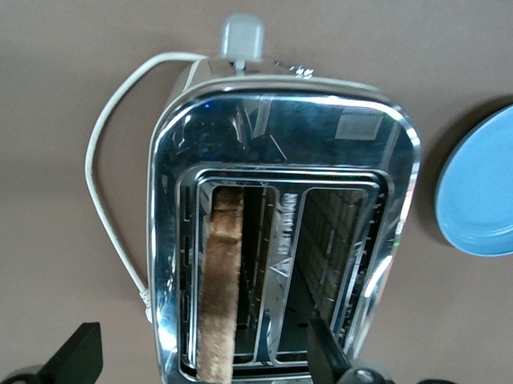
| the blue plate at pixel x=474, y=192 depth (meters) | 0.413 |
| Up/down to aim the fingers at the blue plate (camera frame) | up |
| the blue plate left/right of gripper | right |
